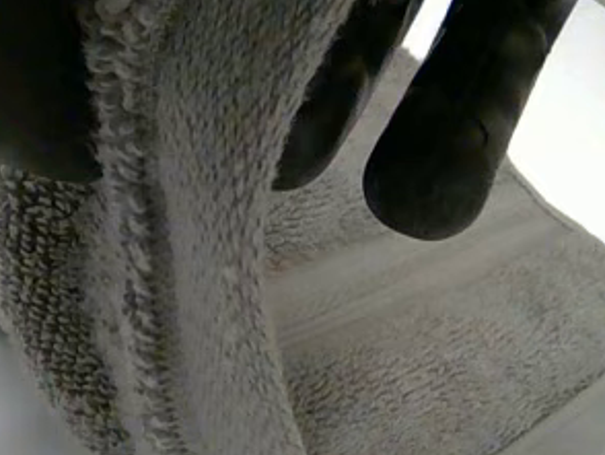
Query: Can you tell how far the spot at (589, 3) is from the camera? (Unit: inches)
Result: 25.8 inches.
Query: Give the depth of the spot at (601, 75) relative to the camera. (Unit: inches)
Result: 22.7 inches.
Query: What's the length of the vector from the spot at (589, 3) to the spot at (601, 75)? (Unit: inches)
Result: 4.2 inches.
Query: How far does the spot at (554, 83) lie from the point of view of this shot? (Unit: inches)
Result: 21.2 inches.
